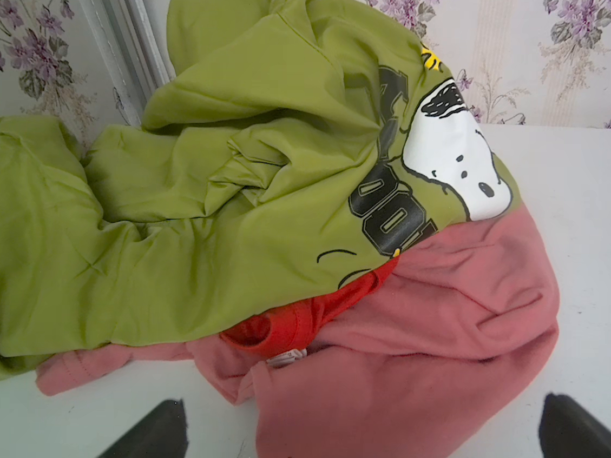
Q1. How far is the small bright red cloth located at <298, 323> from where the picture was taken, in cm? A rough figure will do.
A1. Roughly 22 centimetres.

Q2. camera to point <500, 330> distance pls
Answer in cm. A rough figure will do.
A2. Roughly 20 centimetres.

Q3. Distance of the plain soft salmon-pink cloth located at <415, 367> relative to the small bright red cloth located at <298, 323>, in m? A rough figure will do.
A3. Roughly 0.07 metres.

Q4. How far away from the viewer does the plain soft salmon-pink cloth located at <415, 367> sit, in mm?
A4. Roughly 210 millimetres.

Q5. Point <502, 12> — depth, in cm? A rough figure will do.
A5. Roughly 39 centimetres.

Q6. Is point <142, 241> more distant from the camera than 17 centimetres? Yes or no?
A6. Yes.

